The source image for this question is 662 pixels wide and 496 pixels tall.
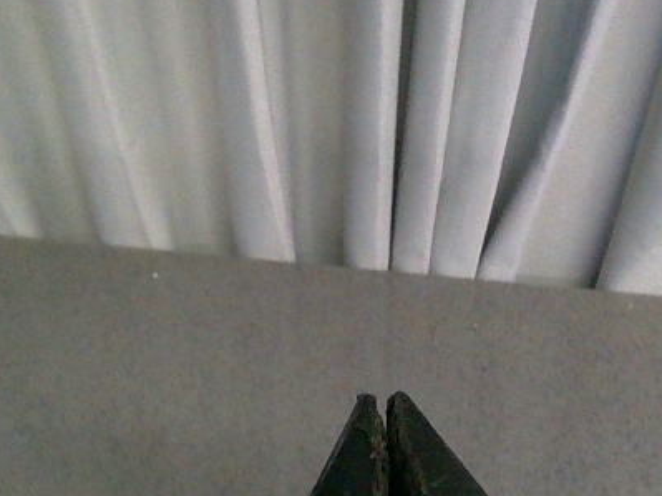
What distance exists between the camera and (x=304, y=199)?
0.582m

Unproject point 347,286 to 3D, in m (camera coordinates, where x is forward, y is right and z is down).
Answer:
(0.561, 0.014, 0.033)

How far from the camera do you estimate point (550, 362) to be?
477 mm

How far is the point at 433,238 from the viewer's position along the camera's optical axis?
550 millimetres

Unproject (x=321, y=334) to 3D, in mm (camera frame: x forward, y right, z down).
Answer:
(507, -8, 67)

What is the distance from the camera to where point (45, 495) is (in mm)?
385

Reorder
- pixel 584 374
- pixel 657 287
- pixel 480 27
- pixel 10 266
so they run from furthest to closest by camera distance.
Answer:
1. pixel 10 266
2. pixel 657 287
3. pixel 584 374
4. pixel 480 27

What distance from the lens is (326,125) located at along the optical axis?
0.536 metres

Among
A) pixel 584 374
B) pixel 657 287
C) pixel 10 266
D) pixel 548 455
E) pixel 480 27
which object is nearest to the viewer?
pixel 548 455

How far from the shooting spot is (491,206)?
0.529 metres

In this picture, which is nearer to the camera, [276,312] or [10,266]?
[276,312]

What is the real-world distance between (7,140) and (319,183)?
28.4 cm

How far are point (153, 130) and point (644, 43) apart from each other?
1.260 ft

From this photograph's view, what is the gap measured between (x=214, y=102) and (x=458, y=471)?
0.491m

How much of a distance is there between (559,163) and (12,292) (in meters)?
0.458

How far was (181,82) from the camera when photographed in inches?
21.22

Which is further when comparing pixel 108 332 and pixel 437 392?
pixel 108 332

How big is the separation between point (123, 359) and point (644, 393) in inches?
14.60

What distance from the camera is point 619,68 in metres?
0.452

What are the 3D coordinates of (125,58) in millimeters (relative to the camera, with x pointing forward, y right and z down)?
(527, -163, -150)

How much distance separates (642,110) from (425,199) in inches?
6.63

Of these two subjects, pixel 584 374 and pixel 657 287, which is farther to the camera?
pixel 657 287

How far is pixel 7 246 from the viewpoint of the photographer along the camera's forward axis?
62.0 cm
